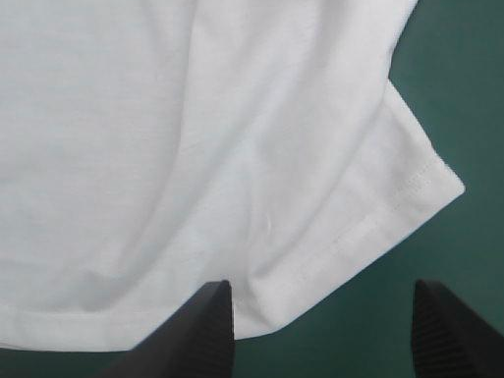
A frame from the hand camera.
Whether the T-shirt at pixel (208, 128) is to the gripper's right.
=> no
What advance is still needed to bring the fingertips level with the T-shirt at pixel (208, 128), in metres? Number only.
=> 0.148
